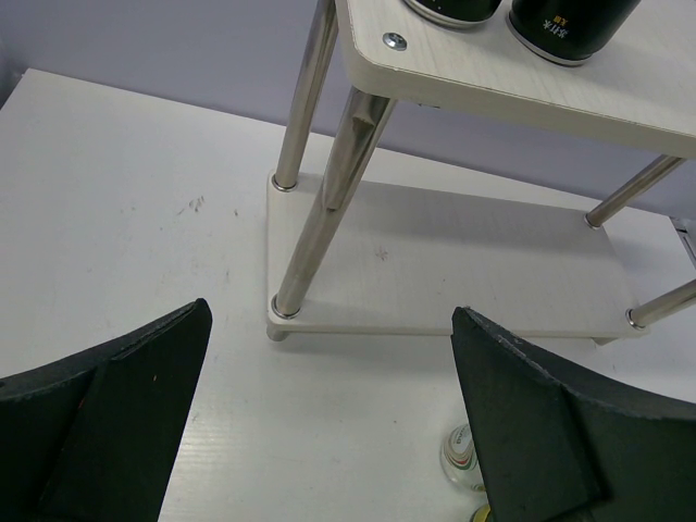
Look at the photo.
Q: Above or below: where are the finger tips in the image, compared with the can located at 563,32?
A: The finger tips appear below the can located at 563,32 in the image.
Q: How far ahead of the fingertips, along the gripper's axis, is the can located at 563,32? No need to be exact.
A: Something like 0.15 meters.
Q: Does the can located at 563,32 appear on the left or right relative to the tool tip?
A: That's right.
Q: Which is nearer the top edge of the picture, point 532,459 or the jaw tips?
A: The jaw tips are closer to the top edge than point 532,459.
